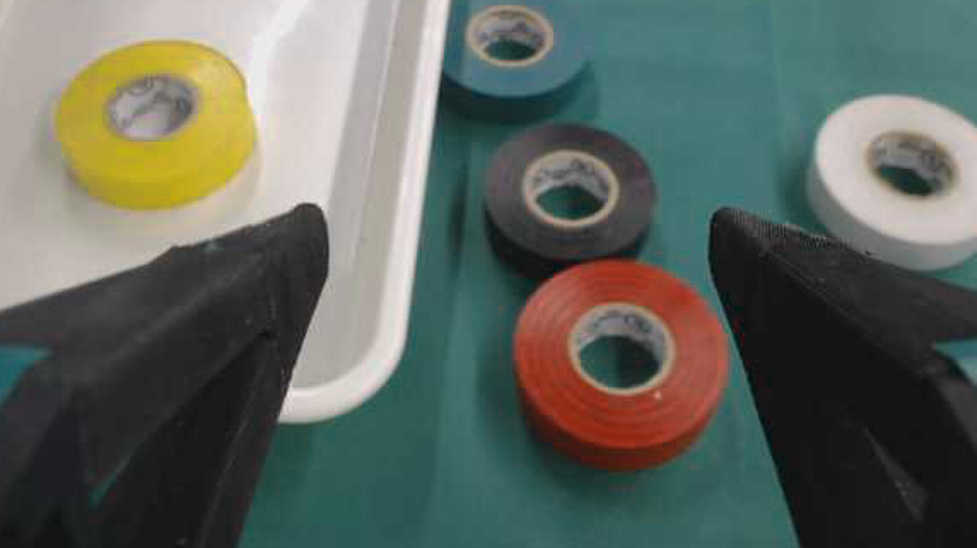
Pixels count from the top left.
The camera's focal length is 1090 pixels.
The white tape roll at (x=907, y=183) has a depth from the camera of 45 centimetres.
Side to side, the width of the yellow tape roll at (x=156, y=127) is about 7 centimetres.
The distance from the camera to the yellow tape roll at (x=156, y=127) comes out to 44 centimetres.
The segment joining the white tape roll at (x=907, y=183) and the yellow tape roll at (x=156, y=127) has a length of 31 centimetres.
